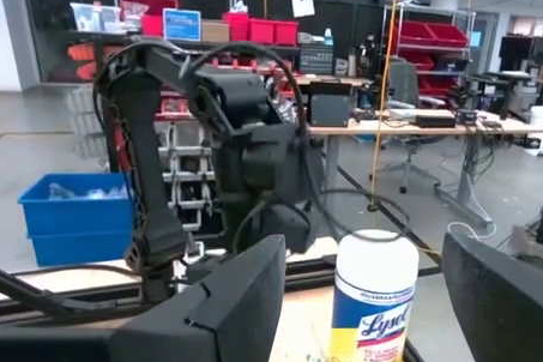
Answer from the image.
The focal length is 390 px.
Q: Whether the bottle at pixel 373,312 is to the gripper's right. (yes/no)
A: Yes
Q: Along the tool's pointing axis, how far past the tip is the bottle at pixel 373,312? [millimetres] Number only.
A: 299
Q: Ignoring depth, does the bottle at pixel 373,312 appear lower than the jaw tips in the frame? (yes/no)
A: Yes
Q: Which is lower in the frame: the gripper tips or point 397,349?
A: Point 397,349
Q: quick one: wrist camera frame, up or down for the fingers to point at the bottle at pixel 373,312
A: down
